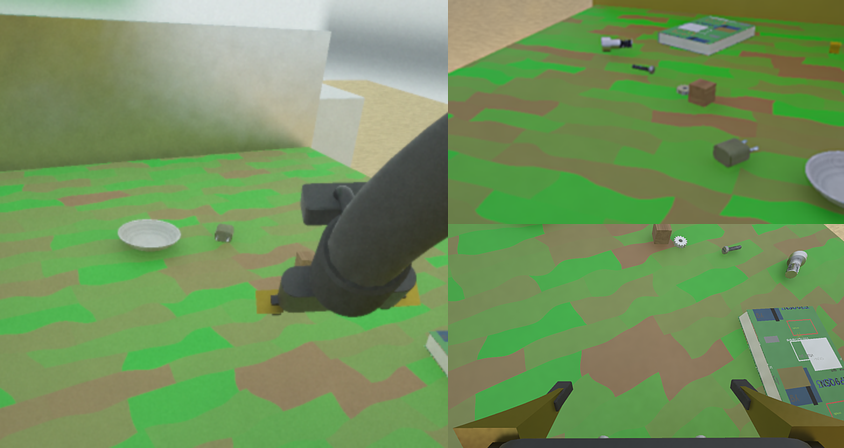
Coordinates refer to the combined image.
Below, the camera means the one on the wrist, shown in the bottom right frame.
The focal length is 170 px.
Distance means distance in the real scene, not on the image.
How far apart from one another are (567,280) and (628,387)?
21.1 cm

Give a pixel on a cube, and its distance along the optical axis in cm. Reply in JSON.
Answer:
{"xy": [662, 232], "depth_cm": 32.8}

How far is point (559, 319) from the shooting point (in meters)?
0.26

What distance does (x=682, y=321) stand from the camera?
0.943 feet

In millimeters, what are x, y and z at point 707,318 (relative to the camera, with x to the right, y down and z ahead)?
(110, -30, 296)

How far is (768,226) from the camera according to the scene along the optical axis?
0.42m

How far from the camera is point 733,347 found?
281mm

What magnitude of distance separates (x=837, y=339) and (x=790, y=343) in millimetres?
138

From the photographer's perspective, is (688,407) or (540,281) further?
(540,281)

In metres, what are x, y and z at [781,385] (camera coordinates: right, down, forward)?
(0.195, 0.072, 0.239)

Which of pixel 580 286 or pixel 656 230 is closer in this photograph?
pixel 580 286

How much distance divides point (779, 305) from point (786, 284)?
6.1 centimetres

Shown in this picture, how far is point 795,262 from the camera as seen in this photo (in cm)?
34.6

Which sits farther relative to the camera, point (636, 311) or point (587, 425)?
point (636, 311)

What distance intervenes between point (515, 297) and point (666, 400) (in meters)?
0.28

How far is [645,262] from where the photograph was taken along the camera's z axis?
327mm

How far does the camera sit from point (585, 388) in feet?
0.75

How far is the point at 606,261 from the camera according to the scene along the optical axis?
1.041 feet

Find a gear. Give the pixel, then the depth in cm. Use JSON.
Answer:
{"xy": [679, 242], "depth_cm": 35.1}

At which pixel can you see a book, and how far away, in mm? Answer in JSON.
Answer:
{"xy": [797, 359], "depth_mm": 259}

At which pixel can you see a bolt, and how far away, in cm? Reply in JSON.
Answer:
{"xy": [727, 249], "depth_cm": 35.1}
